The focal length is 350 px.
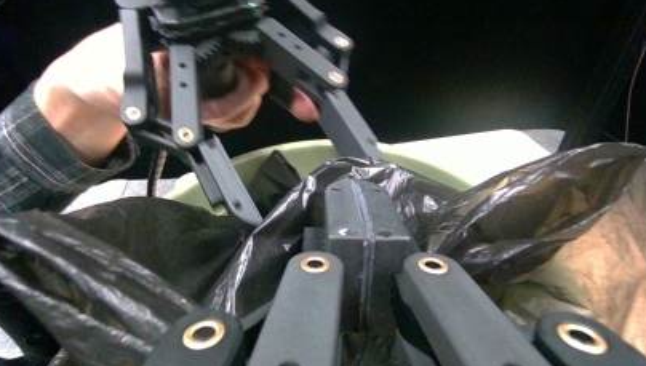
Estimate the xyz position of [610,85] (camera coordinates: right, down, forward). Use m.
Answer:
(1.016, -0.346, 1.236)

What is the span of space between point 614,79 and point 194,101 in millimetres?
1554

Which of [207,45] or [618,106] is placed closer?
[207,45]

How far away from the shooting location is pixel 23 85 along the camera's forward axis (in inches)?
40.88

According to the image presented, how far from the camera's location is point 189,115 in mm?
151

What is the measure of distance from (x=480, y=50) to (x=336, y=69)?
3.944 ft

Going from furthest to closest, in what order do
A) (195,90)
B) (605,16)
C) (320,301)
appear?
(605,16) → (195,90) → (320,301)

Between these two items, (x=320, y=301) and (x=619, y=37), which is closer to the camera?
(x=320, y=301)

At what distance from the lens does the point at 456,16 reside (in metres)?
1.098

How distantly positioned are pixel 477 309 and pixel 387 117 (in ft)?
4.156

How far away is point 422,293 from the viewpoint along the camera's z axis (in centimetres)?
6.9

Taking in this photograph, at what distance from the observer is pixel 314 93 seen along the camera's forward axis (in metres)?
0.174

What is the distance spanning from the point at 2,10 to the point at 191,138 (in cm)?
119.5

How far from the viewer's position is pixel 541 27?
45.52 inches

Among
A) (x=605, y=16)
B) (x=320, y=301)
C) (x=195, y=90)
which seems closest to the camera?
(x=320, y=301)

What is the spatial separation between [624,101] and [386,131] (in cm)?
86.5

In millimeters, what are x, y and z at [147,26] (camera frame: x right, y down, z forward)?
(-87, -78, 170)

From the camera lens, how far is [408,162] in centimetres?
23.2

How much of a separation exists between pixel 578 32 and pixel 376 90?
70.6 cm

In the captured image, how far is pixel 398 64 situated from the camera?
46.01 inches

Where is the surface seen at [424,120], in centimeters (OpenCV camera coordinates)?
(38.3, -23.5, 131.5)

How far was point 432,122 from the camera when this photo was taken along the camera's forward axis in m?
1.324

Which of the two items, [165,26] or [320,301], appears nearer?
[320,301]
